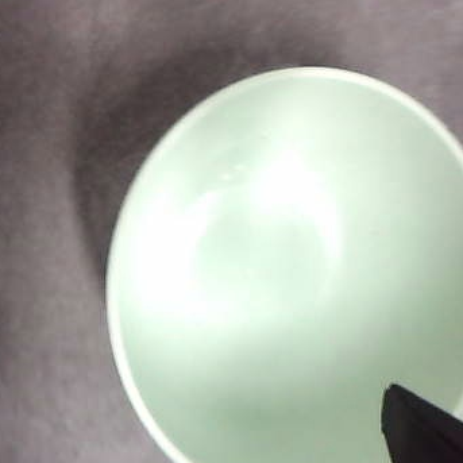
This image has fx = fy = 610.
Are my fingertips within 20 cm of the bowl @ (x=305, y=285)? yep
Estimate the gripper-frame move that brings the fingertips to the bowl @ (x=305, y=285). 5.1 cm to the right, 2.4 cm down, 11.8 cm forward
